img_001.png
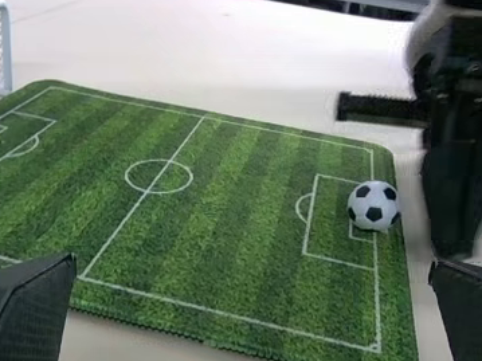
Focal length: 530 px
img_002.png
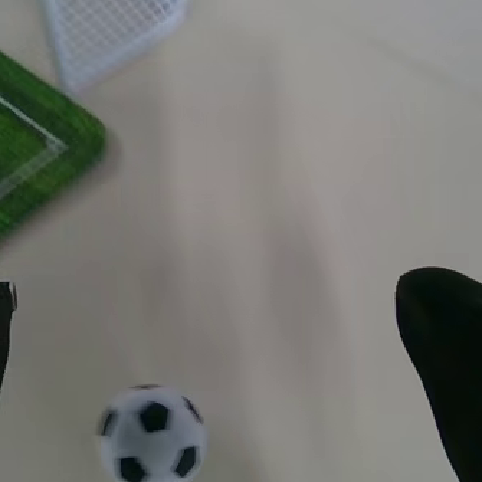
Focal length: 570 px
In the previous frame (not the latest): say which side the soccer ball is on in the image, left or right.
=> right
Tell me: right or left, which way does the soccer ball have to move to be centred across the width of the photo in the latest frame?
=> right
